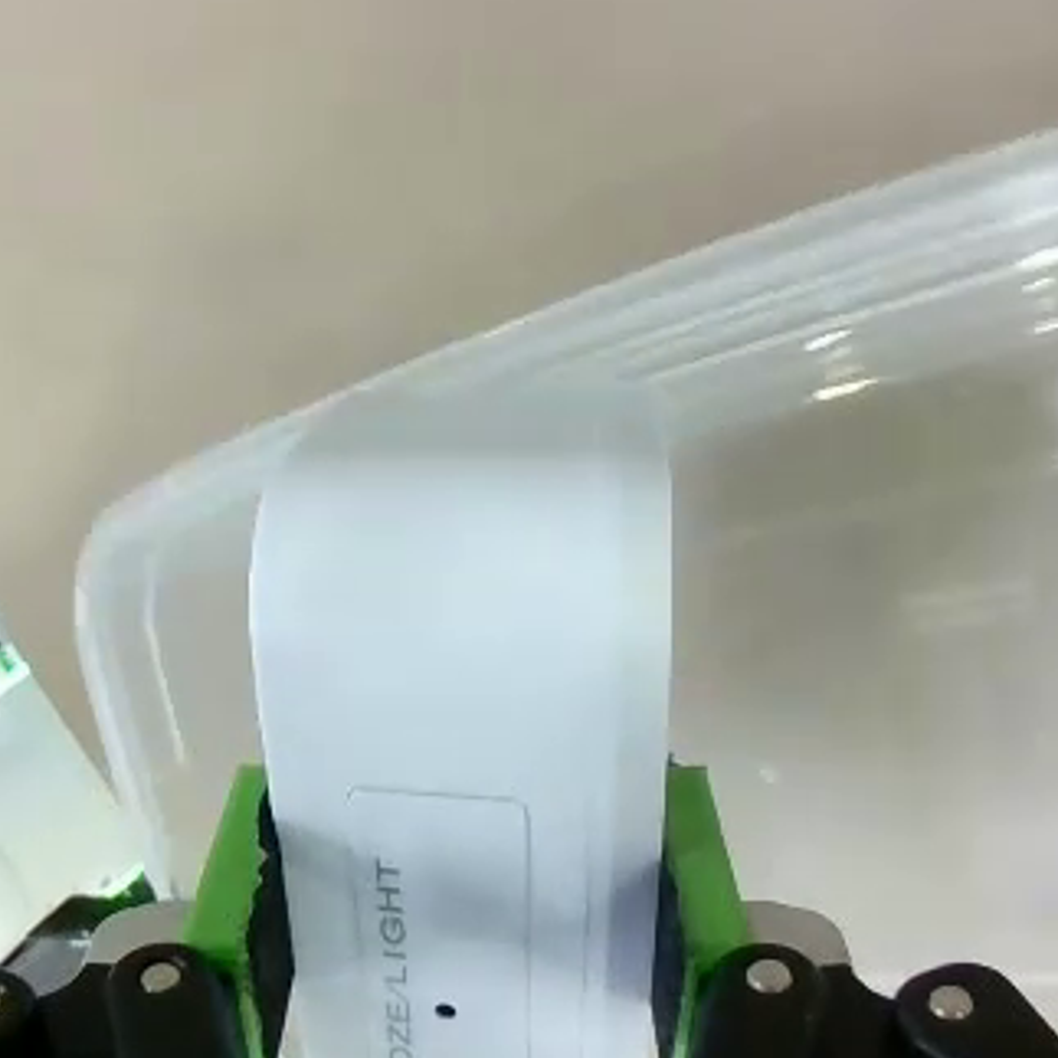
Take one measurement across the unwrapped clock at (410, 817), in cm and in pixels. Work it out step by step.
Actual size ≈ 4.3 cm
Endpoints: (273, 817), (663, 817)
Size in the image = 663 - 273 = 390 px
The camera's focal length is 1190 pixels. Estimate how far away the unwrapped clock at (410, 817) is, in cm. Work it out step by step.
Depth = focal length · actual size / size in the image = 1190 · 4.3 / 390 = 13.1 cm
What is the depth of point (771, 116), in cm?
22.2
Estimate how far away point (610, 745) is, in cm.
12.0
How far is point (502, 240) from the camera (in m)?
0.270
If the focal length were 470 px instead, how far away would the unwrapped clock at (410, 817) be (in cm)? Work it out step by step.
Depth = focal length · actual size / size in the image = 470 · 4.3 / 390 = 5.2 cm
